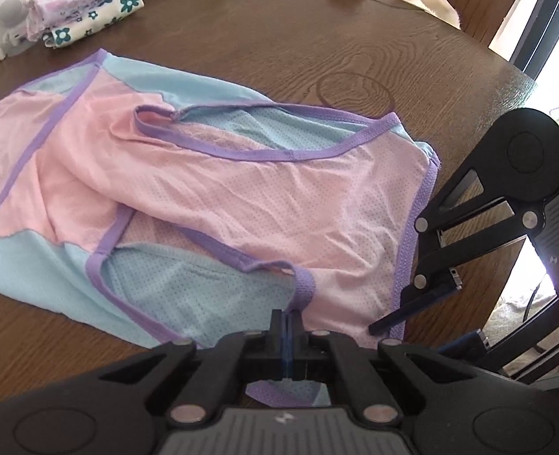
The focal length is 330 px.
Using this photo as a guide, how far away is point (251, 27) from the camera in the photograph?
0.361 metres

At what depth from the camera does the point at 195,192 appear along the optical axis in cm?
21.7

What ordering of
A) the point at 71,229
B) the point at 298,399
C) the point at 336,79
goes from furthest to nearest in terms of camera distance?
1. the point at 336,79
2. the point at 71,229
3. the point at 298,399

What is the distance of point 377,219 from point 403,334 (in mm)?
79

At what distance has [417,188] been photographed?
23.0 centimetres

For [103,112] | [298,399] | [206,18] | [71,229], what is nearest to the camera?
[298,399]

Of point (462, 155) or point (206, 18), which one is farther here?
point (206, 18)

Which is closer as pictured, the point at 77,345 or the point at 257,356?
the point at 257,356

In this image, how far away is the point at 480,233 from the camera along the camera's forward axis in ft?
0.400

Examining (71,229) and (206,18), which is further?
(206,18)

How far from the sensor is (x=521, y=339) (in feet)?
0.335

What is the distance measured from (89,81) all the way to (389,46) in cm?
36.0

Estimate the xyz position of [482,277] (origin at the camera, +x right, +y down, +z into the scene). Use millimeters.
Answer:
(147, 35, 203)

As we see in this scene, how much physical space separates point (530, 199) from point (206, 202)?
0.188 m

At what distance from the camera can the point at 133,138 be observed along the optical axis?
246mm

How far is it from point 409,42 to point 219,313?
40.9 centimetres

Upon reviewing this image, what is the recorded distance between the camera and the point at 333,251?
0.204 meters

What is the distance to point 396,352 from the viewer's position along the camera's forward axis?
0.090 m

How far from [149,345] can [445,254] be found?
165mm

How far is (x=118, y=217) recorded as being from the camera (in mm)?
212

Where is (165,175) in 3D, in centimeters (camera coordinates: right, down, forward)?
(-8.4, -3.9, 22.8)

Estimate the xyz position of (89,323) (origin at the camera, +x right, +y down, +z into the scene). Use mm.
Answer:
(-120, 59, 175)

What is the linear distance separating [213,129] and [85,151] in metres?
0.109
